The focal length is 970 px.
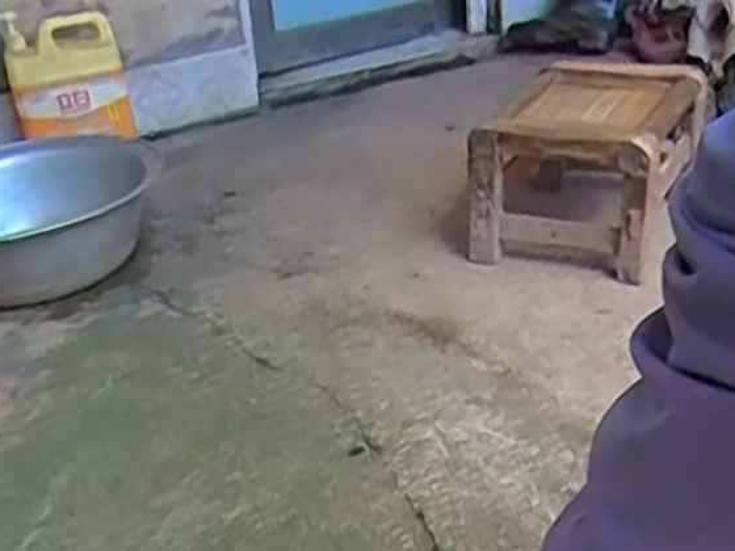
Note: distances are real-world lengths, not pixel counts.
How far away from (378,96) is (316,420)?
1149 millimetres

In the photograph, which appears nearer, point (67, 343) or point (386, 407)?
point (386, 407)

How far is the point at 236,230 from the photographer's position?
1460 millimetres

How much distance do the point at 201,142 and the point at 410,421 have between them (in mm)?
984

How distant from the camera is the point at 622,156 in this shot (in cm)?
112.6

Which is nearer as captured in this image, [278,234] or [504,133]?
[504,133]

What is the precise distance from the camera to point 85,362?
114.3cm

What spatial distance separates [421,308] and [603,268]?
0.247m

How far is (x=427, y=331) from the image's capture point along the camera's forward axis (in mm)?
1149

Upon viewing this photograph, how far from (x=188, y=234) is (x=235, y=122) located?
497 mm

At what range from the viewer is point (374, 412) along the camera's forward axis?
1.003 meters

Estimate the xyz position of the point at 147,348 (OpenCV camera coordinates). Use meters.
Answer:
(-0.263, 0.087, 1.152)

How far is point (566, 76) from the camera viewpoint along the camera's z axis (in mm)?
1372

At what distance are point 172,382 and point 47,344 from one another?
8.00 inches

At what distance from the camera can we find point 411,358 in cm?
109.3

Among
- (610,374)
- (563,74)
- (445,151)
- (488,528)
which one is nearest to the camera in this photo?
(488,528)

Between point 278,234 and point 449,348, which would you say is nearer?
point 449,348

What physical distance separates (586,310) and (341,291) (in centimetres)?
30.8

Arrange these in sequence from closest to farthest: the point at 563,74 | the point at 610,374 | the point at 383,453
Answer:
the point at 383,453 → the point at 610,374 → the point at 563,74

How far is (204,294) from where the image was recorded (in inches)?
50.19

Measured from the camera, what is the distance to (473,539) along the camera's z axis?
0.824 metres

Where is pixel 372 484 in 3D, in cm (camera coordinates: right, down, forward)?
(0.4, 19.4, 89.7)

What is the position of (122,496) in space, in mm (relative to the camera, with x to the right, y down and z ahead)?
(-235, 212, 924)
